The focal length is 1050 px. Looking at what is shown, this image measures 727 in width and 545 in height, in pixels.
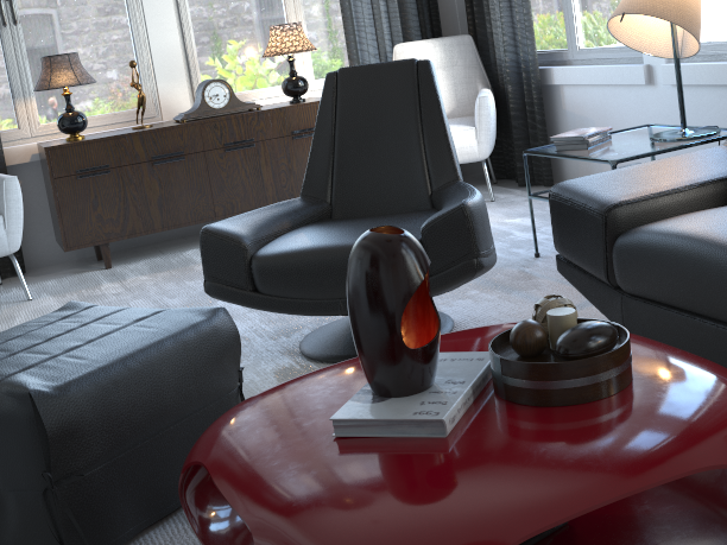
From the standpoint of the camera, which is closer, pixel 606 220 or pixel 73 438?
pixel 73 438

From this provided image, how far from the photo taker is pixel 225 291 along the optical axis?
3.05m

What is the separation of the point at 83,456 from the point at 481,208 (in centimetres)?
129

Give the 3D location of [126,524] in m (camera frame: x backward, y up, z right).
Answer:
(-2.18, -0.49, -0.46)

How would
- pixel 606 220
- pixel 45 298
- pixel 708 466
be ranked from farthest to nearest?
1. pixel 45 298
2. pixel 606 220
3. pixel 708 466

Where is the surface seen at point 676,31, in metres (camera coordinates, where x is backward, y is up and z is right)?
(-3.48, 0.82, 1.07)

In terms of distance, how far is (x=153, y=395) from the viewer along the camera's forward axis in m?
2.22

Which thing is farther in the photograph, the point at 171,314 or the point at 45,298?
the point at 45,298

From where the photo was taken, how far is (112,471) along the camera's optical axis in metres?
2.15

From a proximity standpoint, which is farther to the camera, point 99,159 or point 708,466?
point 99,159

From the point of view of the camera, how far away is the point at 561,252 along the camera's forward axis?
2.95m

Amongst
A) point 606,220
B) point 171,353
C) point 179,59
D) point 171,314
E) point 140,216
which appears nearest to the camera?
point 171,353

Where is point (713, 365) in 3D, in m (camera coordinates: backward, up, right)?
(-1.86, -0.17, 0.62)

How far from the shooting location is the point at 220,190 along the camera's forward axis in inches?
200

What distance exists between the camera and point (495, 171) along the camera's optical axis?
5.76 metres

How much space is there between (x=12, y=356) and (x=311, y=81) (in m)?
3.61

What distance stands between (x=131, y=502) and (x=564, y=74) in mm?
3494

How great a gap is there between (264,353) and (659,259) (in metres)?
1.32

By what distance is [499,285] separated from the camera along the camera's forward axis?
11.9 ft

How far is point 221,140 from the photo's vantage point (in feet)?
16.5

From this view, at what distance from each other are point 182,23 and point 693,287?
364cm

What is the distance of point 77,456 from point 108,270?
2972 mm

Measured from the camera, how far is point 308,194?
3466 mm
